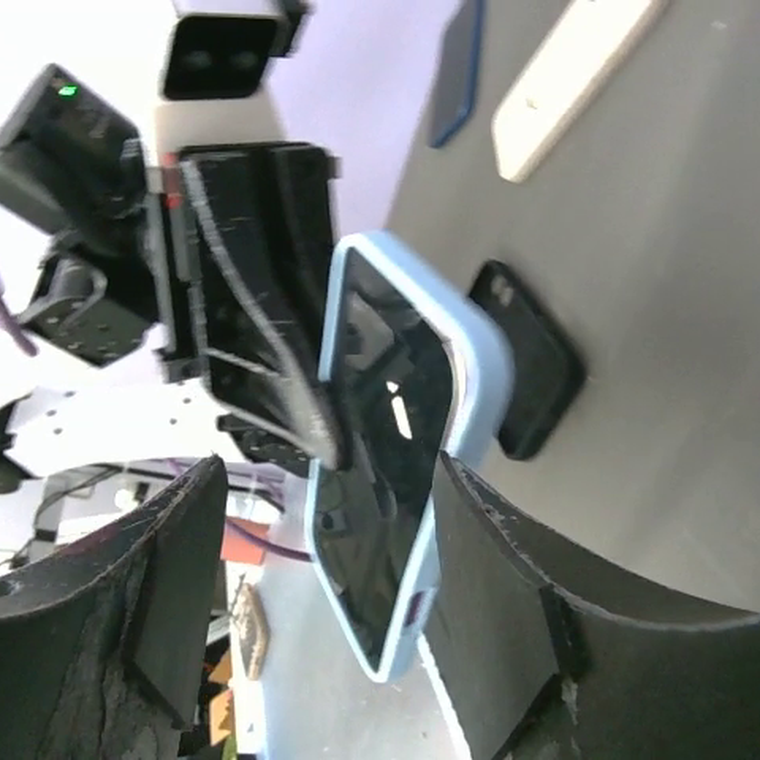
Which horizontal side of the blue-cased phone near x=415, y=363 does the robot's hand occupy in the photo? Left
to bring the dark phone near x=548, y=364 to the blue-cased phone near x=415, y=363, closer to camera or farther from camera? Closer
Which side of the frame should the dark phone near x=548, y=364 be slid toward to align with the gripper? Left
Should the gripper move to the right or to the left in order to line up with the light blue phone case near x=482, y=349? Right
